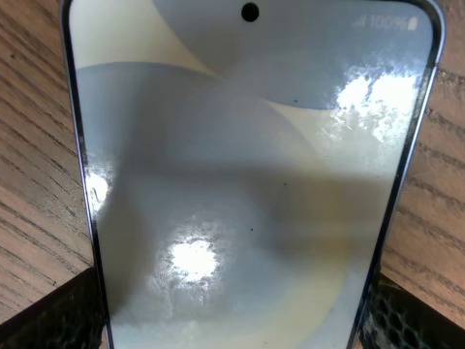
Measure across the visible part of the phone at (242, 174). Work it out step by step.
Actual span ~ 8.2 cm
Opposite edges: (83, 174), (404, 174)
Span in pixels = 404 - 83 = 321 px
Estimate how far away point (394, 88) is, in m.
0.070
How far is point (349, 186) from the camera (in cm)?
8.1
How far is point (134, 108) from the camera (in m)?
0.073
